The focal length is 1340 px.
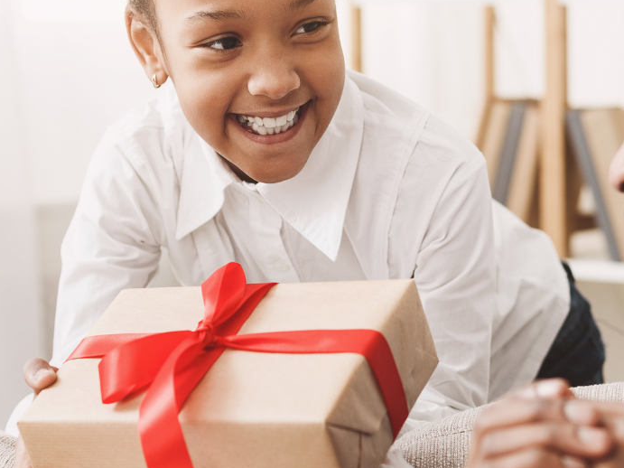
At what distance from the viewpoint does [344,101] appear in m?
1.54

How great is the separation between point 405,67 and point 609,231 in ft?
2.52

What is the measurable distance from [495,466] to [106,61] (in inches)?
71.6

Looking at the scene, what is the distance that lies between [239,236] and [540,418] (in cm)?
89

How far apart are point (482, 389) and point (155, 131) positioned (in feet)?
1.60

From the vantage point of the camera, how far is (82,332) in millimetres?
1457

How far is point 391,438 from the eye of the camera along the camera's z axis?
97 cm

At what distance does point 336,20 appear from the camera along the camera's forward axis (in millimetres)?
1439

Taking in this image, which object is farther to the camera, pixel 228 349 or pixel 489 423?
pixel 228 349

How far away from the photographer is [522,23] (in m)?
3.10

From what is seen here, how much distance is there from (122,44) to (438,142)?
1.03 meters

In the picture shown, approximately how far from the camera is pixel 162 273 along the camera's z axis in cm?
235

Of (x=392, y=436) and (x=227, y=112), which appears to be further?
(x=227, y=112)

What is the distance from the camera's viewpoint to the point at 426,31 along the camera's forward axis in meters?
3.08

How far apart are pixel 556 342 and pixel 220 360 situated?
82 cm

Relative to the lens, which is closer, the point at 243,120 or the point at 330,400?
the point at 330,400

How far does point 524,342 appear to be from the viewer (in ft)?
5.47

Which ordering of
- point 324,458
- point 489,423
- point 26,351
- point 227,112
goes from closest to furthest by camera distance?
point 489,423 → point 324,458 → point 227,112 → point 26,351

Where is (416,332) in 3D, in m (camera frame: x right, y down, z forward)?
(0.08, 0.08, 1.03)

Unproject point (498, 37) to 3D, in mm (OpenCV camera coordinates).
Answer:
(442, -464, 3129)

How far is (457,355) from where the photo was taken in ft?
4.76

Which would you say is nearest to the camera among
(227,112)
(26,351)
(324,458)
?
(324,458)

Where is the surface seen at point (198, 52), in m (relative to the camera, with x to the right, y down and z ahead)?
(-0.12, -0.19, 1.40)
